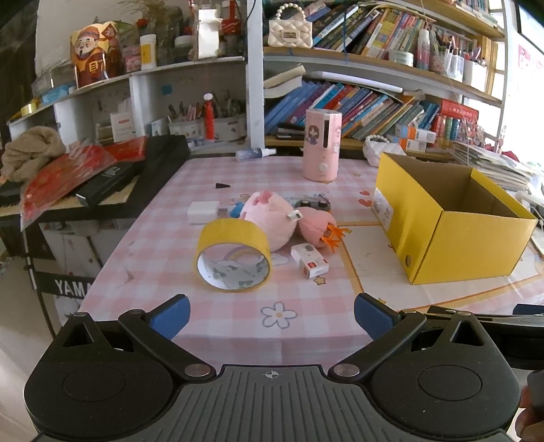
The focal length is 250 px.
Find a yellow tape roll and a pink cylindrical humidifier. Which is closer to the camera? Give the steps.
Yellow tape roll: pixel (233, 258), depth: about 35.5 cm
Pink cylindrical humidifier: pixel (322, 144), depth: about 52.2 cm
Comparison: 35.5 < 52.2
Closer: yellow tape roll
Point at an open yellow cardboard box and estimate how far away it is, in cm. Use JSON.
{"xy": [476, 245], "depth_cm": 27.2}
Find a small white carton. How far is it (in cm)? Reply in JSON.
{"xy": [310, 260], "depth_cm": 33.0}
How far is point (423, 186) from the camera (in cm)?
45.1
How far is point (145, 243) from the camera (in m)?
0.382
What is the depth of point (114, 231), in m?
0.962
